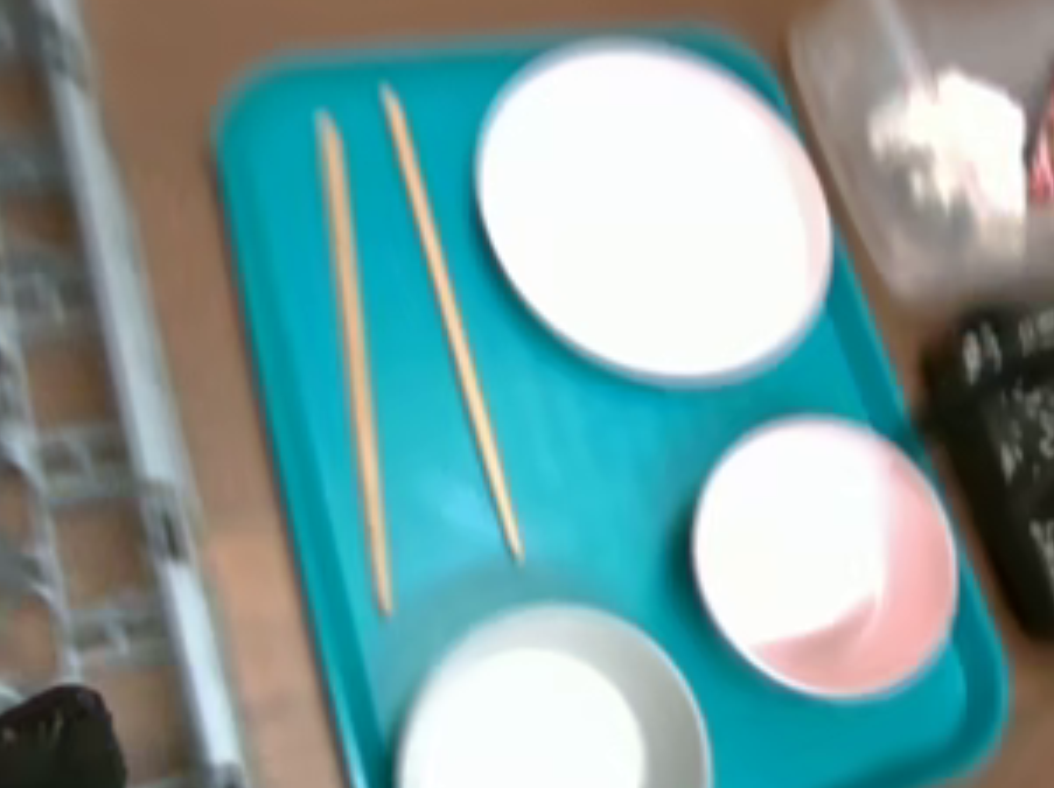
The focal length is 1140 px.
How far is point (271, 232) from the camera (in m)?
0.531
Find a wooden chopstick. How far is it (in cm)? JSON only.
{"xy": [397, 117], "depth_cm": 57.3}
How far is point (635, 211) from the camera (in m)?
0.592
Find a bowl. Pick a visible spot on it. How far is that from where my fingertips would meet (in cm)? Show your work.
Where the fingertips would meet: pixel (656, 747), depth ≈ 9.5 cm
Bowl: pixel (824, 555), depth ≈ 53.7 cm
Ahead = object depth - fingertip depth = 53.7 - 9.5 = 44.2 cm
Right of the fingertips ≈ 7.5 cm
Down from the fingertips ≈ 6.5 cm
Distance = √(ahead² + right² + down²) = √(44.2² + 7.5² + 6.5²) = 45.3 cm
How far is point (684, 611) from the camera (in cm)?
52.0
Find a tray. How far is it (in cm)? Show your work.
Position in the image: (614, 443)
Edges: (296, 535), (878, 344)
Span in pixels = √((878 - 296)² + (535 - 344)²) = 613 px
Physical span ≈ 30.3 cm
Depth = focal length × physical span / span in pixels = 1140 × 30.3 / 613 = 56.3 cm
